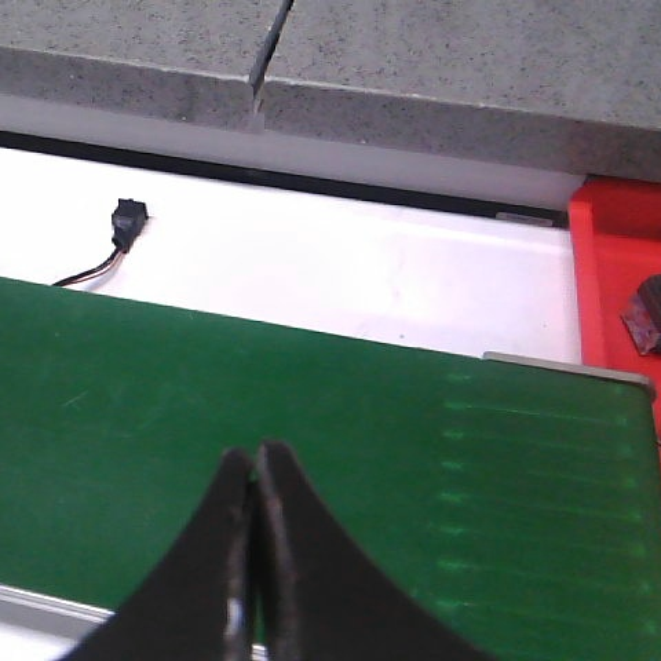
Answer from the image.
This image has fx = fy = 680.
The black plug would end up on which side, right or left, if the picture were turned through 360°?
Left.
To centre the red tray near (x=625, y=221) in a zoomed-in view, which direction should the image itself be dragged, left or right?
Left.
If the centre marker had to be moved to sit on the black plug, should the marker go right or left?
Left.
